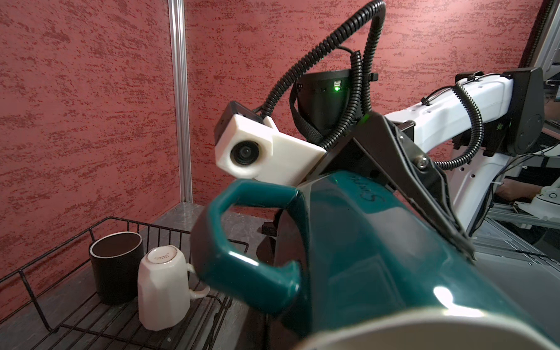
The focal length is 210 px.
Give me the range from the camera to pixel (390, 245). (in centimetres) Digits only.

6.2

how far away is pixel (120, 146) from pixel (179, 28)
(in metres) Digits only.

0.416

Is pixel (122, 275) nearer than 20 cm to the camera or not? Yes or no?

No

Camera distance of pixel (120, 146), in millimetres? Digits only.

552

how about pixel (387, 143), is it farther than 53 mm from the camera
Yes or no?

Yes

